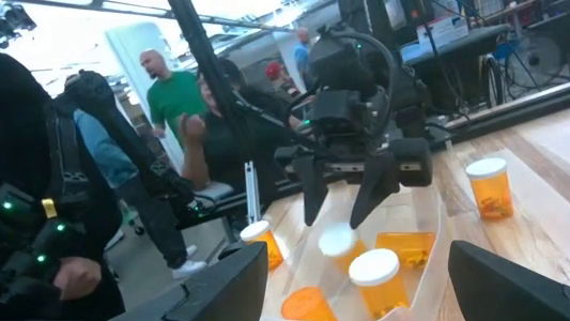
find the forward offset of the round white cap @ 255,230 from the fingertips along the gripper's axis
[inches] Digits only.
14.2
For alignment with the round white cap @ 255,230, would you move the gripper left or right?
left
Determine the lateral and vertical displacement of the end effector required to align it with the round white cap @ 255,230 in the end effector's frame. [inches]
left: 4.6, then down: 6.7
